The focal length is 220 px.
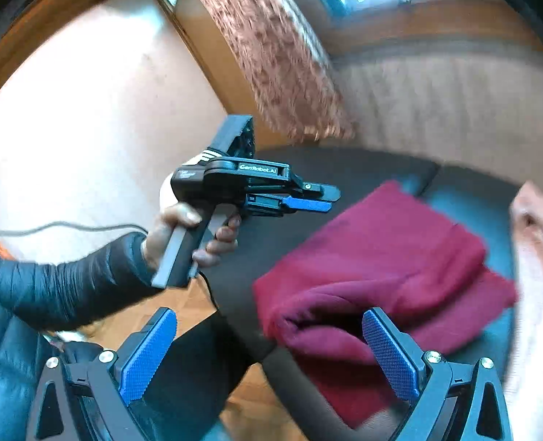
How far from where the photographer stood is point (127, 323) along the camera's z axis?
4.001ft

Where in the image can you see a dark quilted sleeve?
(69, 282)

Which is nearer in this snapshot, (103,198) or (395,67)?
(395,67)

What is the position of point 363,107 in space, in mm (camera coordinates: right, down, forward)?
(360, -451, 751)

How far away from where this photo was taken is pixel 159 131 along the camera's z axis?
1521 millimetres

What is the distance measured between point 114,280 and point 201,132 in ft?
5.617

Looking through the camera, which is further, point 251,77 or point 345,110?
point 251,77

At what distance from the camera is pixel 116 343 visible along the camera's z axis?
108.7 cm

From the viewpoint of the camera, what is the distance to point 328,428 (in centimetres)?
14.0

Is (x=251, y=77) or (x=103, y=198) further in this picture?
(x=103, y=198)

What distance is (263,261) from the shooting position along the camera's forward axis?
1.267 feet

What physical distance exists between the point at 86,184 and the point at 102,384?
1.834m

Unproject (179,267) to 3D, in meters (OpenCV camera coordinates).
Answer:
(-0.099, 0.049, 0.222)

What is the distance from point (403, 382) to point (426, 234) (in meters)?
0.272

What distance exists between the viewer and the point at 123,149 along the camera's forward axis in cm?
139.4

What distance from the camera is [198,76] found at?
1.532 meters

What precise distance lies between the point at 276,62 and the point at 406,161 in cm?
60.6

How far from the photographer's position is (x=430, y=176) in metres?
0.376
